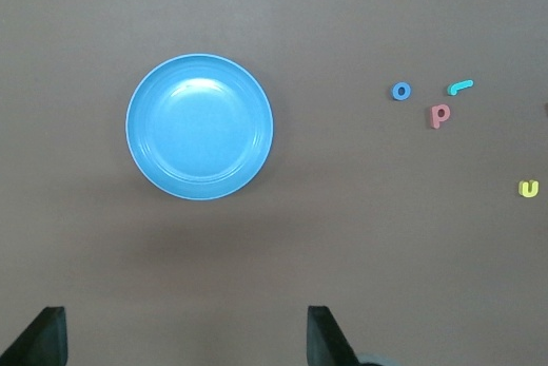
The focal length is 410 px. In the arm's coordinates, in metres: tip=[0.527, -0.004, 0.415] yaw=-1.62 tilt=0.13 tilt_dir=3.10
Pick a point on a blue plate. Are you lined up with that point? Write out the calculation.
Blue plate: pixel (200, 124)
Where the gripper would land: (206, 141)
Gap right in the image ≈ -0.007 m
Gap up in the image ≈ 0.023 m
Image right, in the arm's axes = (cos(yaw), sin(yaw)) = (cos(-1.62), sin(-1.62)) = (-0.049, -0.999)
Image up, in the arm's axes = (-sin(yaw), cos(yaw)) = (0.999, -0.049)
Move = gap right × image right + gap up × image up = -0.007 × (-0.049, -0.999) + 0.023 × (0.999, -0.049) = (0.023, 0.006) m
Goal = tip + move = (0.527, -0.004) + (0.023, 0.006) = (0.550, 0.002) m
Distance to move = √(0.023² + 0.006²) = 0.024 m
Lined up (within 0.02 m)? 0.024 ≥ 0.02, so no
